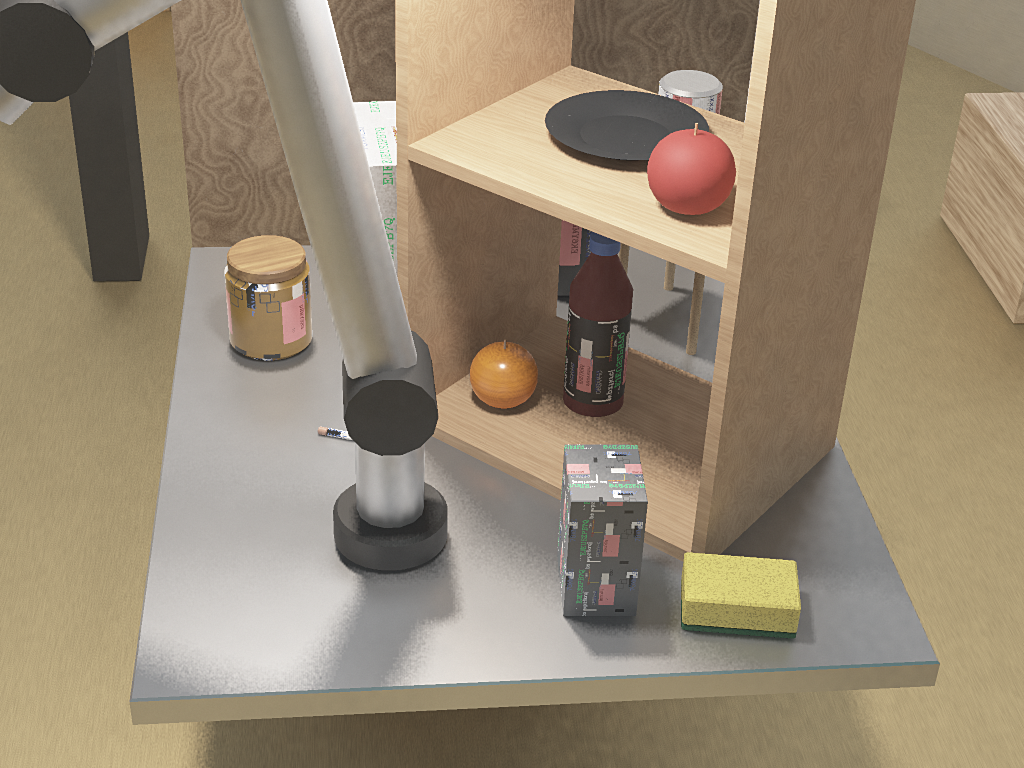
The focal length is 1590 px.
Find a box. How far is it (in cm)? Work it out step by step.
Pixel: (601, 530)
Opposite edges: (596, 615), (607, 445)
Size in the image = sqrt((607 - 596)**2 + (615 - 445)**2) = 170 px
Real size ~ 14.9 cm
Depth = focal length * real size / size in the image = 1590 * 14.9 / 170 = 139.4 cm
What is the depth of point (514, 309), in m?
1.69
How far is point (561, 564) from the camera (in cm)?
140.2
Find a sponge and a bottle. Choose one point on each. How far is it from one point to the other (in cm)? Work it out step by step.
Sponge: pixel (740, 595), depth ~ 135.9 cm
Bottle: pixel (598, 332), depth ~ 155.4 cm
Gap across the image ~ 25.6 cm
Depth gap = 155.4 - 135.9 = 19.5 cm
Straight-line distance = sqrt(gap across the image**2 + depth gap**2) = sqrt(25.6**2 + 19.5**2) = 32.2 cm
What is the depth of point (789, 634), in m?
1.37
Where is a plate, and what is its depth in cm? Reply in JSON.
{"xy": [619, 122], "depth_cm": 148.6}
